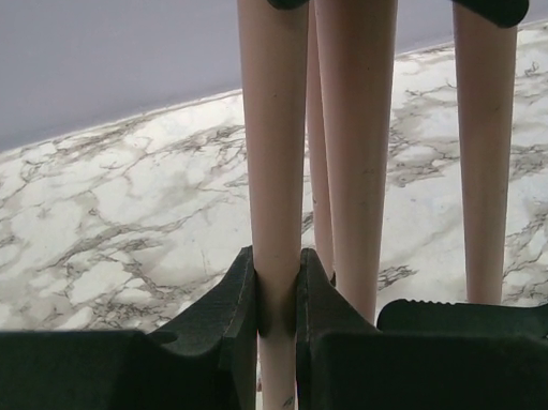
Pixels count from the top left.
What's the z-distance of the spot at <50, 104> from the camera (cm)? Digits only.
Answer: 56.7
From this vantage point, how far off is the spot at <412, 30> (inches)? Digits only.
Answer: 22.6
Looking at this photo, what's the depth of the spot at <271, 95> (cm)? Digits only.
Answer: 8.8
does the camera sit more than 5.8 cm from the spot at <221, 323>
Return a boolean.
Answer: true
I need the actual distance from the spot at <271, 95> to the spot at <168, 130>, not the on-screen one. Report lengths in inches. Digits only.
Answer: 19.2
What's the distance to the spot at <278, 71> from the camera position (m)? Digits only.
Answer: 0.085
